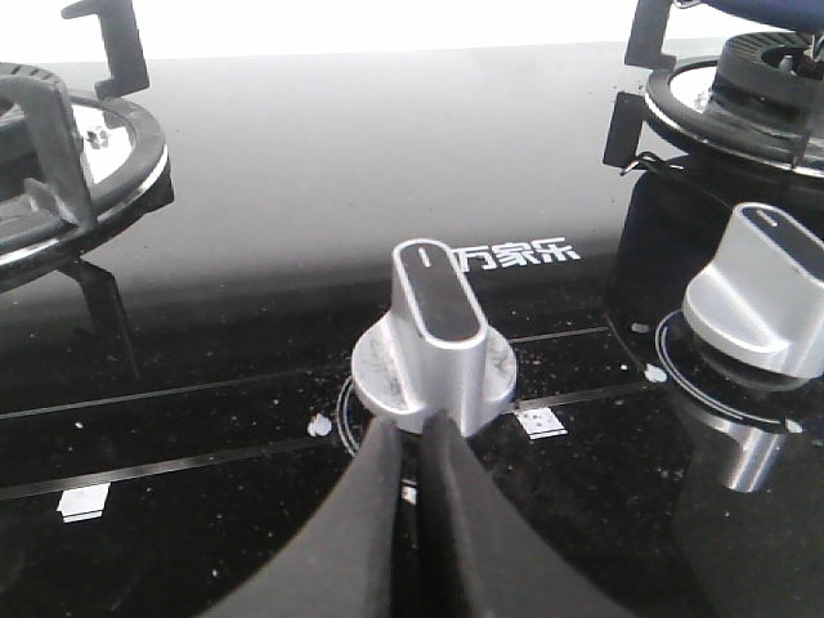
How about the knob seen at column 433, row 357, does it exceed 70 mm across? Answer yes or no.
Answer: No.
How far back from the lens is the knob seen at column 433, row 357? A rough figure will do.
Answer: 13 cm from the camera.
